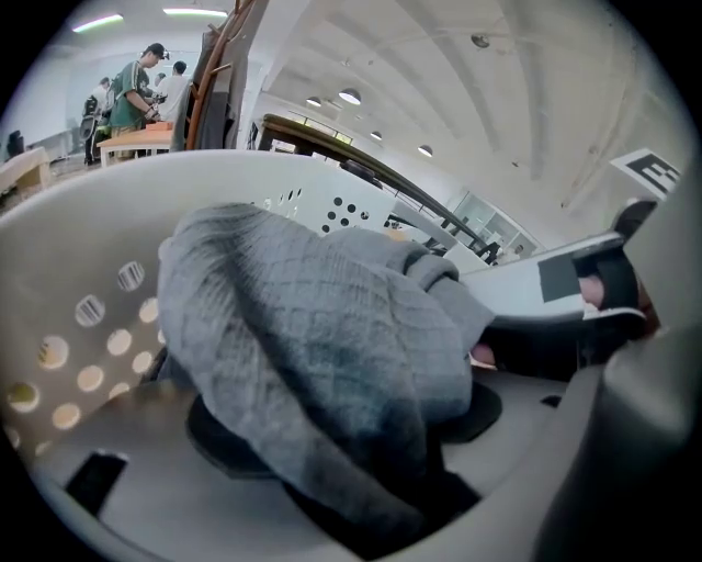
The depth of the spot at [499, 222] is 4.53 meters.
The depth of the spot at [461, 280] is 0.10 meters.
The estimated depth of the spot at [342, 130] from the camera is 5.02 meters.
